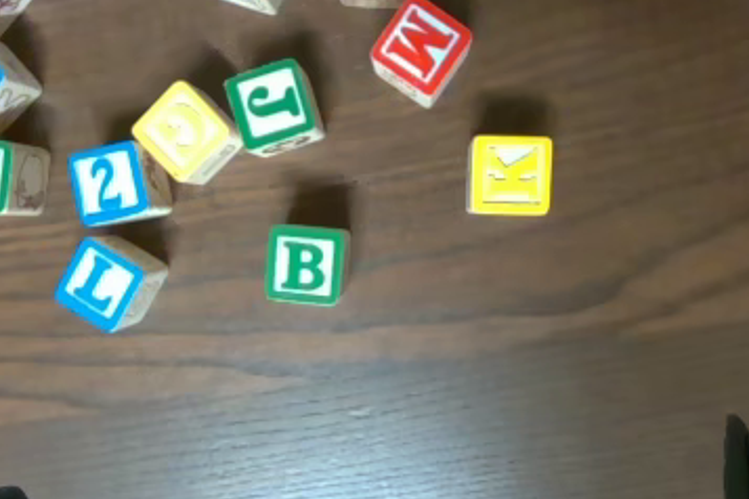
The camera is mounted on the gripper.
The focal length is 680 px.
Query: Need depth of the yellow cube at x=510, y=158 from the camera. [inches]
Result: Approx. 10 in.
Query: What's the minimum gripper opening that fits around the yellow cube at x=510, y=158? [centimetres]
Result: Approx. 3 cm.
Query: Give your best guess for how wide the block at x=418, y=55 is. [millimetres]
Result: Approx. 31 mm.
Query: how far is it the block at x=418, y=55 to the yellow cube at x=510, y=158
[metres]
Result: Approx. 0.05 m.
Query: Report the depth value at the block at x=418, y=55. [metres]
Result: Approx. 0.26 m.
